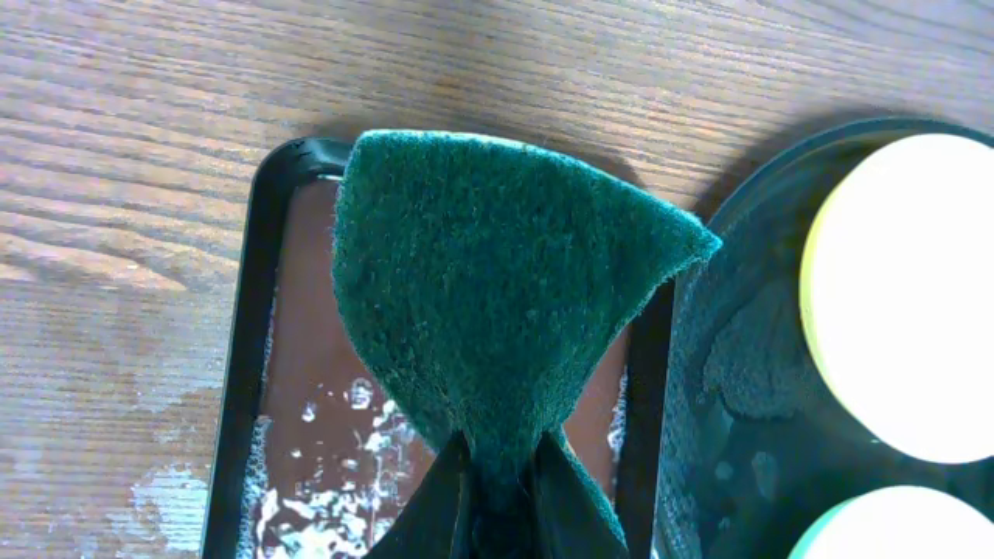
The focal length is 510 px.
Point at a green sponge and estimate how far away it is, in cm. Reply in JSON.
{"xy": [508, 250], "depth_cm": 8.7}
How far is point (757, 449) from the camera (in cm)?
27.7
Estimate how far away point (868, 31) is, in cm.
31.5
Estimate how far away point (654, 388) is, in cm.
24.0
